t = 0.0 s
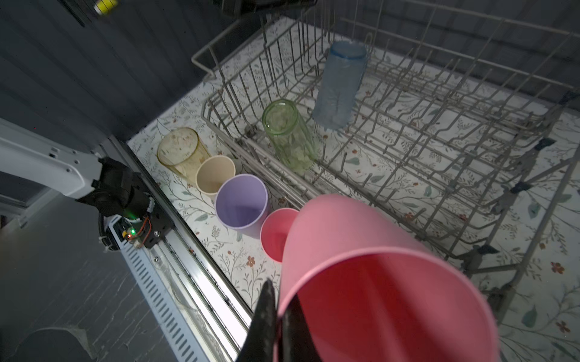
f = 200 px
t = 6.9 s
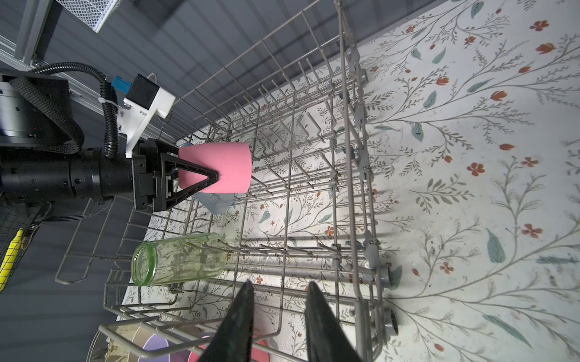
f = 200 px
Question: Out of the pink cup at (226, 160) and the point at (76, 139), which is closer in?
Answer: The point at (76, 139) is closer.

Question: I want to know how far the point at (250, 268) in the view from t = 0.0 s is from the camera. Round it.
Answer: I'd estimate 39 cm.

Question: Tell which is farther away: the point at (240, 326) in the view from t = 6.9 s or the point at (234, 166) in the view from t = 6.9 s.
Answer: My answer is the point at (234, 166) in the view from t = 6.9 s.

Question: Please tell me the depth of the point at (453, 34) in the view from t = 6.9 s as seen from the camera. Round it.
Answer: That's 34 cm.

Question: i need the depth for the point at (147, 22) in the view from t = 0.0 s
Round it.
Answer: 56 cm.

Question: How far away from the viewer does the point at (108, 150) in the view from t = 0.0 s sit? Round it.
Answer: 62 cm.

